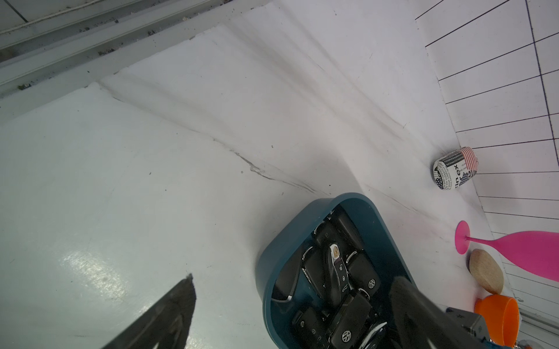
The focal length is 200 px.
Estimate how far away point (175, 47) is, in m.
0.189
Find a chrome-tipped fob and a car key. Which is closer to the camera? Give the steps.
Chrome-tipped fob: at (336, 282), depth ≈ 23.6 cm
Car key: at (364, 275), depth ≈ 26.4 cm
Depths: 23.6 < 26.4
Closer to the camera: chrome-tipped fob
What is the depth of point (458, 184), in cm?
39.7
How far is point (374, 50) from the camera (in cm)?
33.1
